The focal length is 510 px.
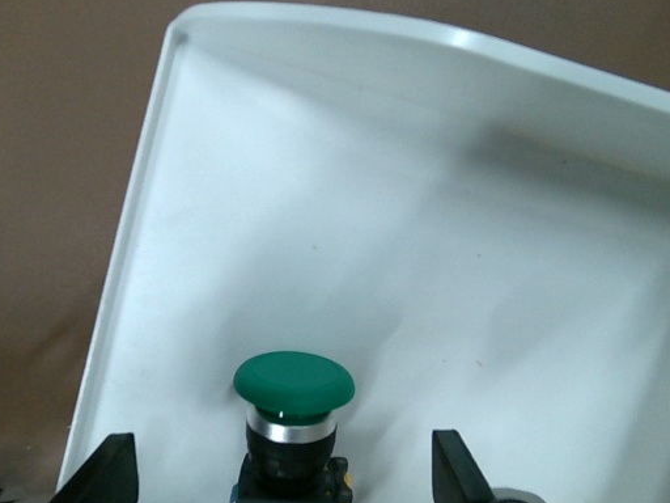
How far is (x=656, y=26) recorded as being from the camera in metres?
0.259

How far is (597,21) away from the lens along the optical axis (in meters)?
0.257

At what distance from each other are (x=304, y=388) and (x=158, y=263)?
81 millimetres

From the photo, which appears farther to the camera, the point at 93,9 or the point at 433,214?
the point at 93,9

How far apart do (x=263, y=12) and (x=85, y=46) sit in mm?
142

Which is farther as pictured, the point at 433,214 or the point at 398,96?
the point at 433,214

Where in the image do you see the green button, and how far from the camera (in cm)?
(292, 444), 19.4 cm

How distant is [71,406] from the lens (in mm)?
262

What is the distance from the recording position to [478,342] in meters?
0.227

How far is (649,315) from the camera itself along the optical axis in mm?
207

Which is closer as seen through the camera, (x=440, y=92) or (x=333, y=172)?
(x=440, y=92)

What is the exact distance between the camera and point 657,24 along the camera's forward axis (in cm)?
25.9

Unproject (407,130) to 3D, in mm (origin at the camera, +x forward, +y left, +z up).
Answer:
(208, -29, 49)

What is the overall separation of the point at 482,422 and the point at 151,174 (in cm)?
18.1

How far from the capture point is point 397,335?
0.745ft

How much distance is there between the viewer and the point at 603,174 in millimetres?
208

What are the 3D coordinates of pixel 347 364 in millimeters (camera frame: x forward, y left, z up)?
(227, -5, -51)

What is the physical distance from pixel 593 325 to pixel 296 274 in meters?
0.127
